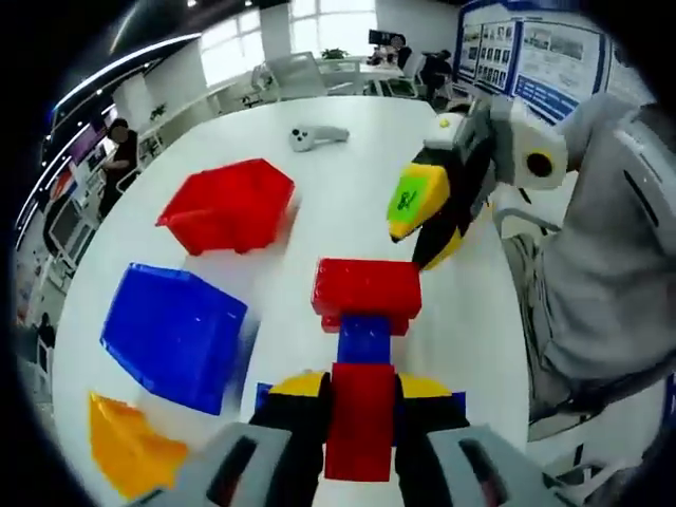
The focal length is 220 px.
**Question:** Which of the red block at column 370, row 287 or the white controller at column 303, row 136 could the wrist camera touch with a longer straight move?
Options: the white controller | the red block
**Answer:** the white controller

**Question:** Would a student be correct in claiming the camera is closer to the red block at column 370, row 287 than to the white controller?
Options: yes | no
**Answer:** yes

